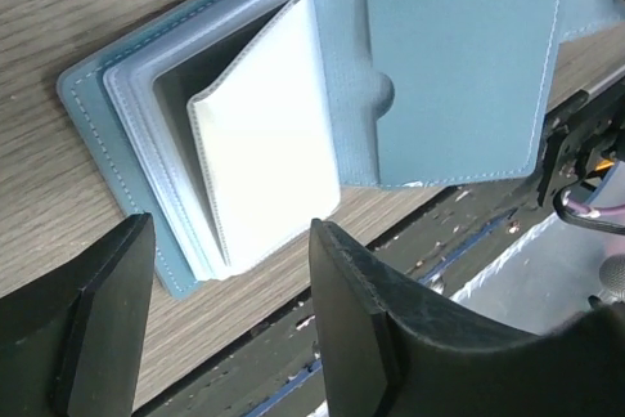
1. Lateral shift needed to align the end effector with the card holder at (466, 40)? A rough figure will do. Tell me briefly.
Taken left-right from the claw, the card holder at (466, 40) is located 3 inches right.
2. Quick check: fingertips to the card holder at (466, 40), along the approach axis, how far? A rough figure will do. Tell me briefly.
The approach depth from the fingertips to the card holder at (466, 40) is about 2 inches.
